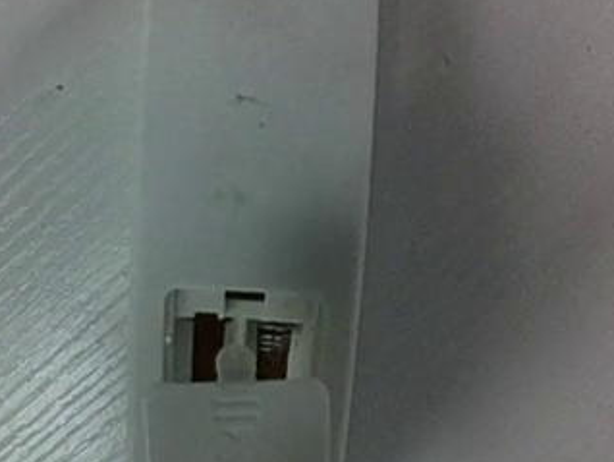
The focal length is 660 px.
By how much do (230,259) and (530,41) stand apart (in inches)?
2.85

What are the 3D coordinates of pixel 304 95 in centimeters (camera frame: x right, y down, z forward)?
(0.0, -2.0, 9.7)

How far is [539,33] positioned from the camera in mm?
121

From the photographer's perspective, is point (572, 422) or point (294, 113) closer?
point (294, 113)

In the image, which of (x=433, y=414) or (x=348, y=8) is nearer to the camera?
(x=348, y=8)

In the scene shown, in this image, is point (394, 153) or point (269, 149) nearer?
point (269, 149)

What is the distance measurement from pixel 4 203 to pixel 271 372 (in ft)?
0.191

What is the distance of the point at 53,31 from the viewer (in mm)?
112

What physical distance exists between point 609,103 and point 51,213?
4.33 inches

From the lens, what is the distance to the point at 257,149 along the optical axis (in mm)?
97

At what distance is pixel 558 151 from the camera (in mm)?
123

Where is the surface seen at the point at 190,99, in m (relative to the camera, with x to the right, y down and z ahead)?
(-0.017, -0.019, 0.095)

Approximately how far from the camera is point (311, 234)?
9.9cm

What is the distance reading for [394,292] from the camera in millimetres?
122

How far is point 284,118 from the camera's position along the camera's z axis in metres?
0.097

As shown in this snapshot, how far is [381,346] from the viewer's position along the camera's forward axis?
123mm

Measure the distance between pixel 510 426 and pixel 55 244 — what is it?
0.096 meters

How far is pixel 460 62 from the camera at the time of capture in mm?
120

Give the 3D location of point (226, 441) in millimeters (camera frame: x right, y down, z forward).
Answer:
(-10, 27, 82)

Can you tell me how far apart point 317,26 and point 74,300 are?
0.065 m
